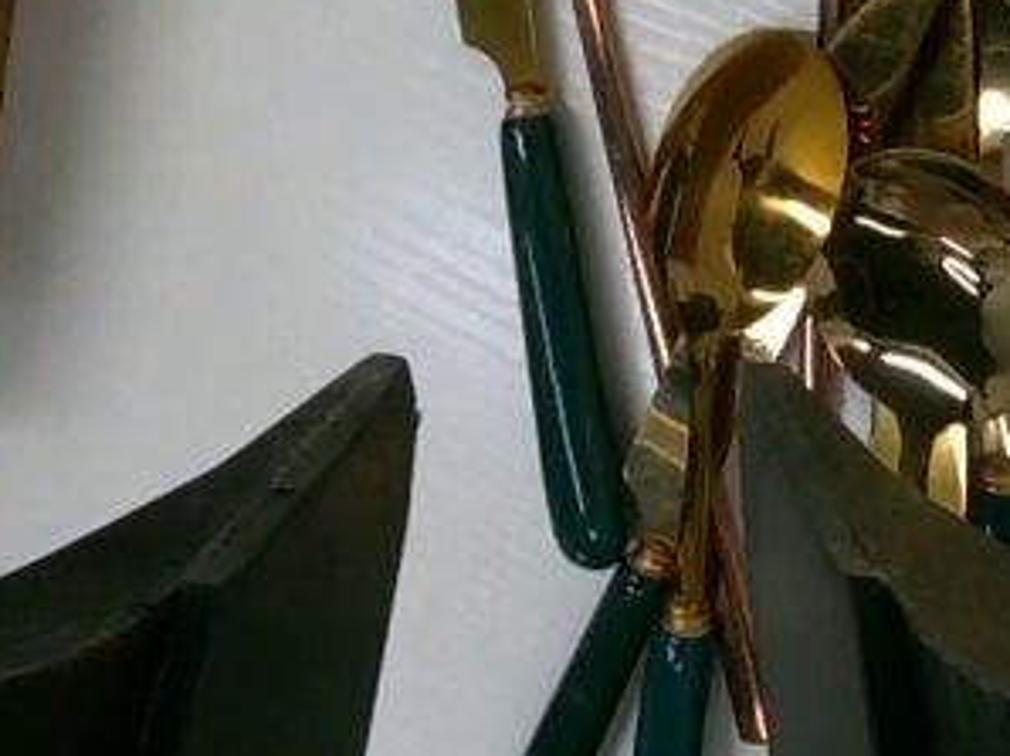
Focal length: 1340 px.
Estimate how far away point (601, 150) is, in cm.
22.6
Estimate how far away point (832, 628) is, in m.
0.081
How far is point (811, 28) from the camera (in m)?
0.206
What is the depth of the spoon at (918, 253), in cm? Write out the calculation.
Physical span: about 4.1 cm
Edge pixels: (866, 157), (1003, 410)
Span in pixels = sqrt((1003 - 866)^2 + (410 - 157)^2) = 288 px
Distance from the camera = focal length * physical span / span in pixels = 1340 * 4.1 / 288 = 19.1 cm
